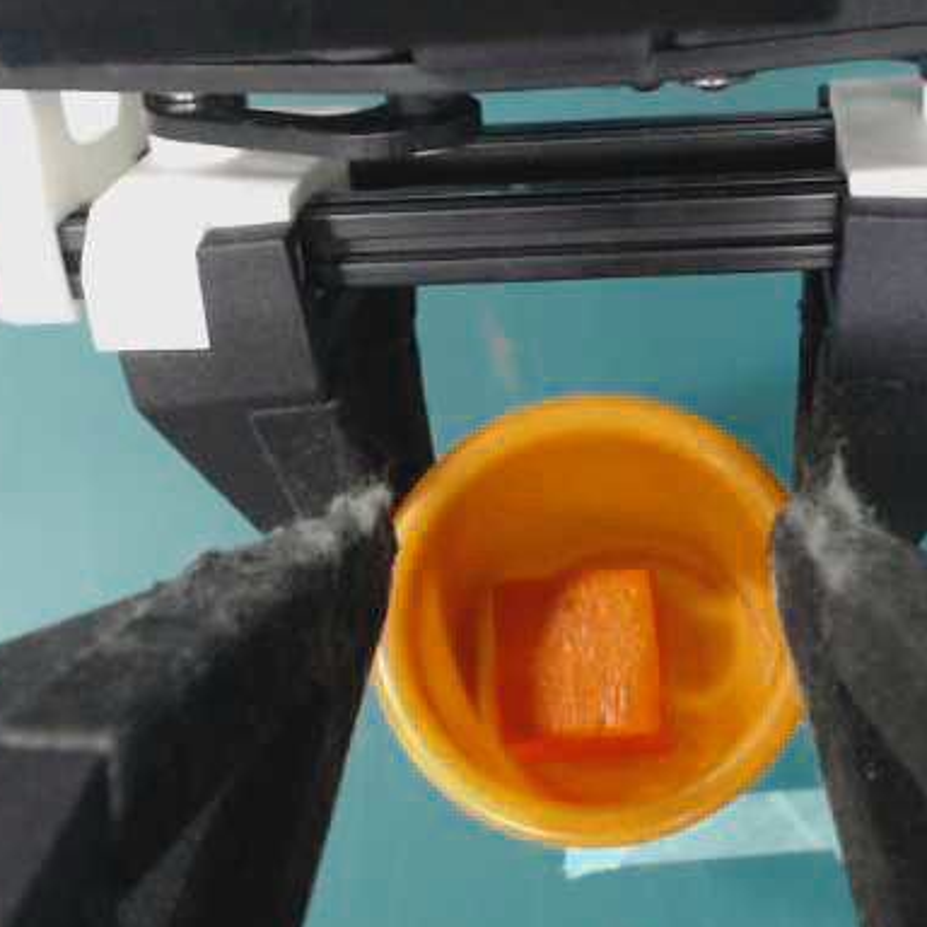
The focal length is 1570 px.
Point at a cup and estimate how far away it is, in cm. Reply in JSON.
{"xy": [455, 602], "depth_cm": 16.8}
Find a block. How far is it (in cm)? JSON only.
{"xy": [592, 653], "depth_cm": 16.9}
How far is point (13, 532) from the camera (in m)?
0.307
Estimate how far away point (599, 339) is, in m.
0.311
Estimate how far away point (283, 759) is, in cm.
12.6
